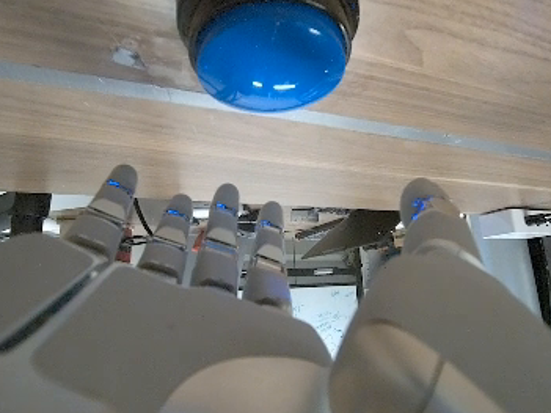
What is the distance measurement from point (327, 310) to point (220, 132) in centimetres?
187.6

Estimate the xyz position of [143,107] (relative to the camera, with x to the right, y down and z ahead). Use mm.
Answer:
(-93, -65, 249)

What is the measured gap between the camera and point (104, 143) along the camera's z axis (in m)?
0.30

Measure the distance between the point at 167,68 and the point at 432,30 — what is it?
152 mm

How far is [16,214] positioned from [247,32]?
17.91 inches

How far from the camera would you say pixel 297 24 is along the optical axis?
0.14 m

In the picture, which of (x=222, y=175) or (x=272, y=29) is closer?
(x=272, y=29)

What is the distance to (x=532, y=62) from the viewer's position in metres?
0.22

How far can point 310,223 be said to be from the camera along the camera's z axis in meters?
0.99

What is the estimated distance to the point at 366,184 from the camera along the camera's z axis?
1.500 feet

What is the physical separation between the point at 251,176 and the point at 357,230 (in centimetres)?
51.1

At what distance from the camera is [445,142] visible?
0.33 meters

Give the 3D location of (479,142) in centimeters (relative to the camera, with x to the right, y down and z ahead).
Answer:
(20.1, -5.9, 33.6)

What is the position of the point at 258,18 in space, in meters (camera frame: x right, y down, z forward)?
(-0.007, -0.068, 0.134)

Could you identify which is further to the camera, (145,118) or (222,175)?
(222,175)

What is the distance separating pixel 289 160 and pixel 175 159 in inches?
4.50

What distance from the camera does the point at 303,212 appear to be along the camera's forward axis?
0.86 meters

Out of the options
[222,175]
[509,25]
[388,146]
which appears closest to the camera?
[509,25]

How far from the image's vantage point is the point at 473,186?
0.49m

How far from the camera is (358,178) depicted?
42.9 centimetres

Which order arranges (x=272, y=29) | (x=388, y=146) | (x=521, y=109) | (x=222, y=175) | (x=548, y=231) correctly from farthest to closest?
(x=548, y=231) > (x=222, y=175) > (x=388, y=146) > (x=521, y=109) > (x=272, y=29)
